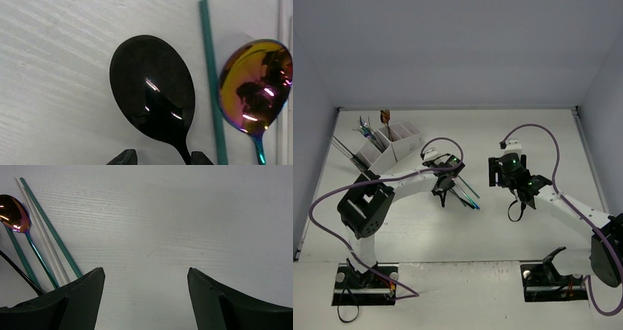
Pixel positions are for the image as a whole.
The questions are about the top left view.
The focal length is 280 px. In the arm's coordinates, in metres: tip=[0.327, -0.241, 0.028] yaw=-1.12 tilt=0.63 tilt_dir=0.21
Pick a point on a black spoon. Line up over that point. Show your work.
Black spoon: pixel (153, 94)
Where the gripper would land: (160, 150)
Offset right in the picture ~ -0.005 m
Offset up in the picture ~ 0.033 m
Picture right, in the arm's axes = (cos(yaw), sin(yaw)) = (cos(-1.12), sin(-1.12)) = (0.436, -0.900)
Picture up, in the arm's axes = (-sin(yaw), cos(yaw)) = (0.900, 0.436)
Move = offset right * picture right + offset up * picture up = -0.005 * (0.436, -0.900) + 0.033 * (0.900, 0.436) = (0.028, 0.019) m
Goal = tip + move = (0.327, -0.241) + (0.028, 0.019) = (0.355, -0.222) m
Distance to move = sqrt(0.028**2 + 0.019**2) = 0.034 m
Lined up to begin with (within 0.02 m)? 0.034 >= 0.02, so no
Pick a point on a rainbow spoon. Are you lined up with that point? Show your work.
Rainbow spoon: pixel (256, 87)
Where the gripper would land: (160, 150)
Offset right in the picture ~ 0.042 m
Offset up in the picture ~ 0.038 m
Picture right, in the arm's axes = (cos(yaw), sin(yaw)) = (cos(-1.12), sin(-1.12)) = (0.436, -0.900)
Picture up, in the arm's axes = (-sin(yaw), cos(yaw)) = (0.900, 0.436)
Move = offset right * picture right + offset up * picture up = 0.042 * (0.436, -0.900) + 0.038 * (0.900, 0.436) = (0.053, -0.021) m
Goal = tip + move = (0.327, -0.241) + (0.053, -0.021) = (0.380, -0.262) m
Distance to move = sqrt(0.053**2 + (-0.021)**2) = 0.057 m
Lined up (within 0.02 m)? 0.057 >= 0.02, so no
